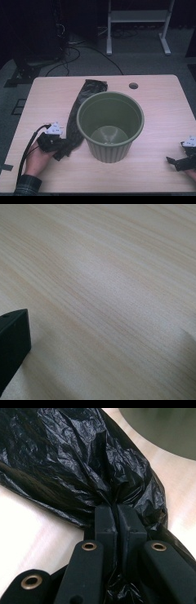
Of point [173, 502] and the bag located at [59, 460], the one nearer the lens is the bag located at [59, 460].
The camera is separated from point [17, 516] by 119 millimeters.
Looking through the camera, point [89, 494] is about 96 millimeters away.
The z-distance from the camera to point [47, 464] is 95 millimeters.
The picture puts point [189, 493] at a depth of 130 millimeters.
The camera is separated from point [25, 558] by 108 millimeters.
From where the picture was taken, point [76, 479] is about 93 millimeters away.
